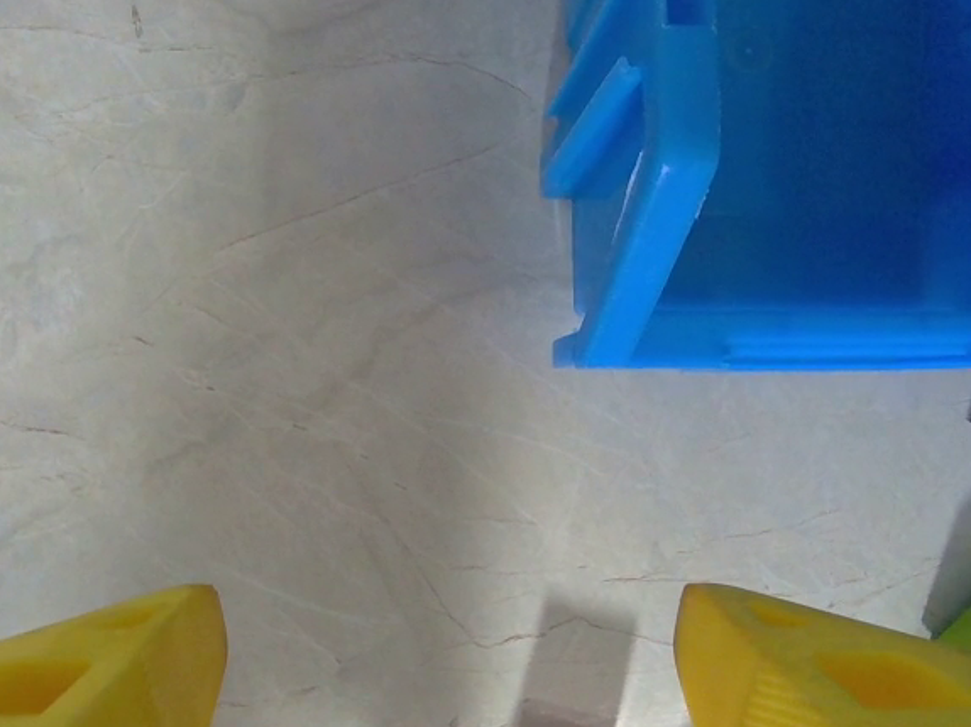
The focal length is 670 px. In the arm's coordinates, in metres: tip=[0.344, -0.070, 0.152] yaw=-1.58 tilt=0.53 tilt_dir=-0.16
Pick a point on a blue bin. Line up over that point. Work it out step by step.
Blue bin: pixel (770, 153)
Where the gripper would land: (412, 501)
Gap right in the image ~ 0.128 m
Gap up in the image ~ 0.120 m
Image right, in the arm's axes = (cos(yaw), sin(yaw)) = (cos(-1.58), sin(-1.58)) = (-0.009, -1.000)
Image up, in the arm's axes = (-sin(yaw), cos(yaw)) = (1.000, -0.009)
Move = gap right * image right + gap up * image up = 0.128 * (-0.009, -1.000) + 0.120 * (1.000, -0.009) = (0.119, -0.129) m
Goal = tip + move = (0.344, -0.070) + (0.119, -0.129) = (0.463, -0.199) m
Distance to move = sqrt(0.119**2 + (-0.129)**2) = 0.176 m
Already lined up (within 0.02 m)? 0.176 >= 0.02, so no
